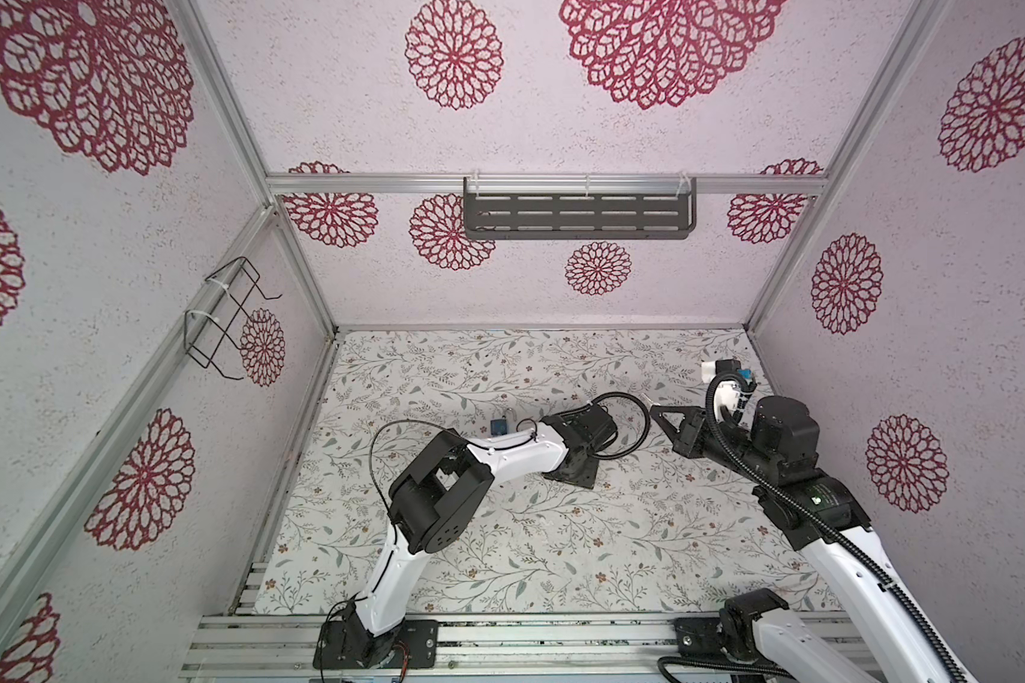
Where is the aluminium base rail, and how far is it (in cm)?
(506, 647), 76.6 cm
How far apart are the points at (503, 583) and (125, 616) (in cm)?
56.2
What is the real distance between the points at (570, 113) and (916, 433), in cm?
84.8
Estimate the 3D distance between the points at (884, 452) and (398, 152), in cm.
111.0
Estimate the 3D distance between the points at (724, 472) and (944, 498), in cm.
34.5
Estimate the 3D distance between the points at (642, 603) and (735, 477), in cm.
34.2
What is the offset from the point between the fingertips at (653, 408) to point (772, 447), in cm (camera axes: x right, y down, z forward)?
9.3, 3.2, -17.1
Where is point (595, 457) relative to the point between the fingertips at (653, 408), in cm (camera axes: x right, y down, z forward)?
-6.6, 10.9, 15.6
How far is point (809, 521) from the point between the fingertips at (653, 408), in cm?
26.9
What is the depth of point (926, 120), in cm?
73.7
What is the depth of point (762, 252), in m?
1.111
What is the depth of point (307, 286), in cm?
114.0
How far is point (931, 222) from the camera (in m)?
0.738
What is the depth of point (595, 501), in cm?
92.0
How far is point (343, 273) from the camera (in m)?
1.134
